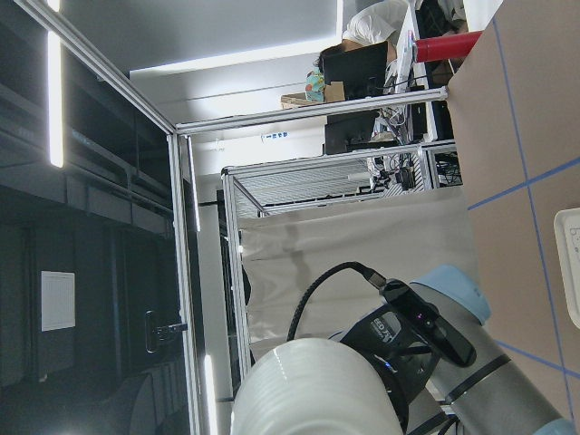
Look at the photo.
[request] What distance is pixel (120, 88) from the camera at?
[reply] about 1034mm
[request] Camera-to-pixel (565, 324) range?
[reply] about 835mm
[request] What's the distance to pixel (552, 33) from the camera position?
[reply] about 755mm
